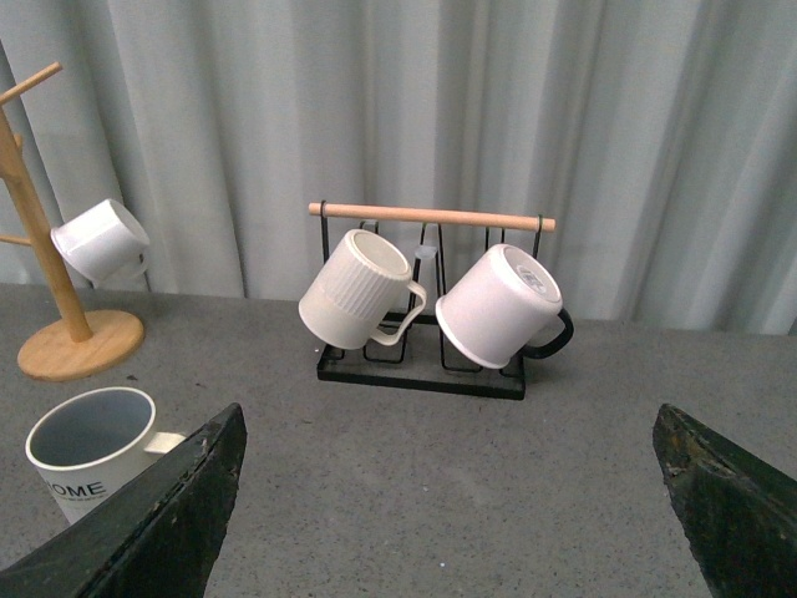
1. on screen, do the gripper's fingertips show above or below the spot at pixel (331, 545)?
Above
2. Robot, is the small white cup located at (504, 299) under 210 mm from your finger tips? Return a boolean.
False
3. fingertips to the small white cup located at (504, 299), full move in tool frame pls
Right 84 mm, down 145 mm, forward 306 mm
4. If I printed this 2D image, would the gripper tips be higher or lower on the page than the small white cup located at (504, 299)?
Lower
